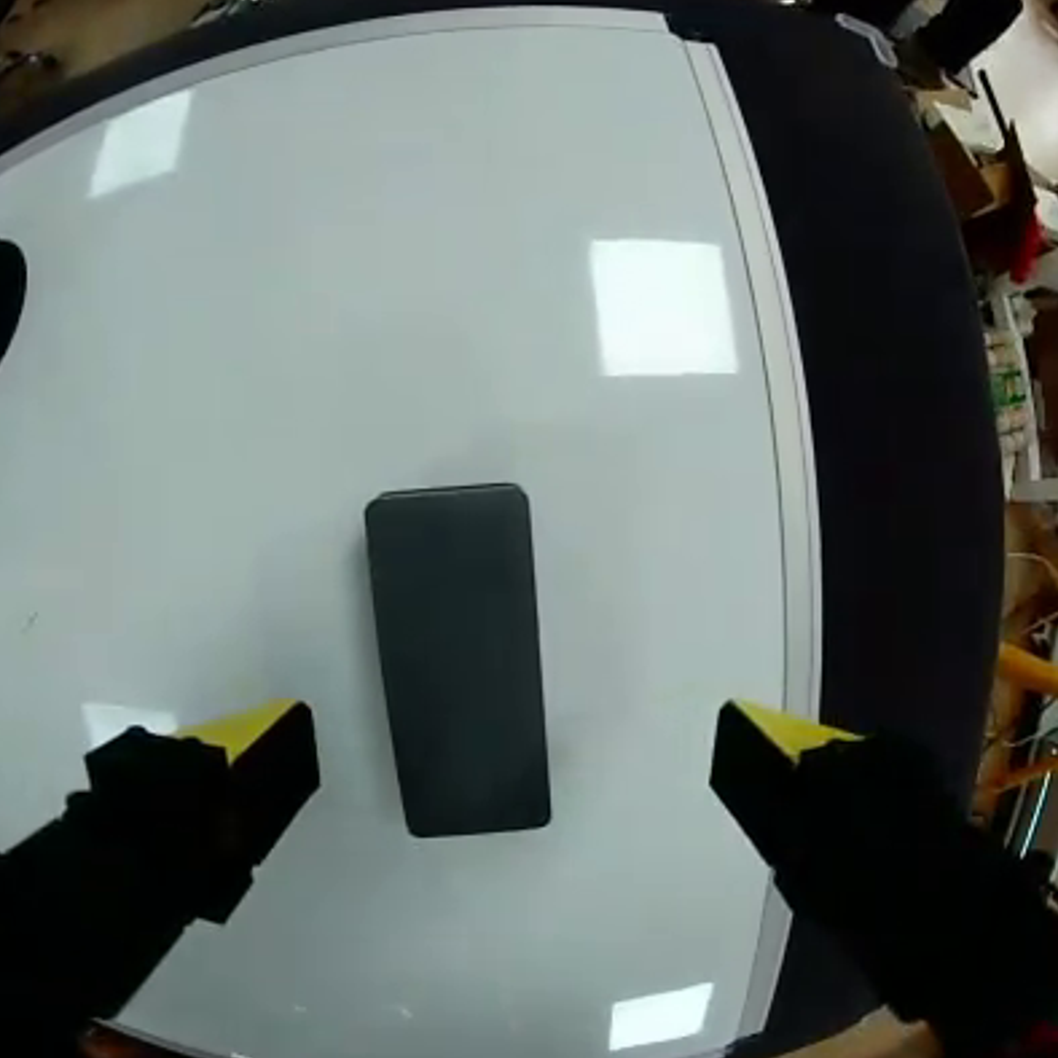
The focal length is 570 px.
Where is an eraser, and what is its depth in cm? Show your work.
Location: (460, 656)
Opposite edges: (380, 666), (538, 655)
Size in the image = sqrt((538 - 380)**2 + (666 - 655)**2) = 158 px
Real size ~ 4.6 cm
Distance from the camera = focal length * real size / size in the image = 570 * 4.6 / 158 = 16.6 cm
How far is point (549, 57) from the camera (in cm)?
19.6
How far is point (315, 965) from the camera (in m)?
0.196
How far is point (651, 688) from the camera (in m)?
0.198
